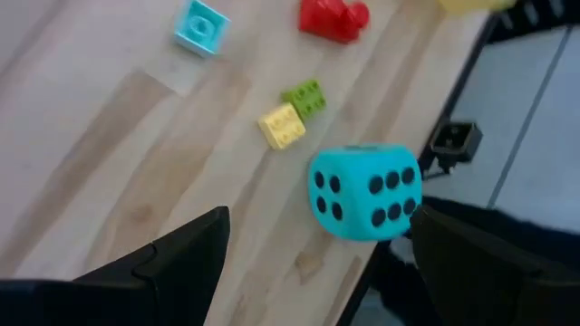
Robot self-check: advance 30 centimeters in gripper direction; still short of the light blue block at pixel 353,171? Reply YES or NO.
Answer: NO.
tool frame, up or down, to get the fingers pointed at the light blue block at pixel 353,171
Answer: Down.
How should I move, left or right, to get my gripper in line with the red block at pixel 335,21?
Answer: Right.
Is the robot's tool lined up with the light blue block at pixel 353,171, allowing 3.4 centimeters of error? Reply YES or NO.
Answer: NO.
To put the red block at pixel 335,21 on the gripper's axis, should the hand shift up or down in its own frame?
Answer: Up.
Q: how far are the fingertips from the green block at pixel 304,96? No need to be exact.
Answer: 18 centimeters.
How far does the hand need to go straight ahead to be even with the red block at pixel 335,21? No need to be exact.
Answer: 21 centimeters.
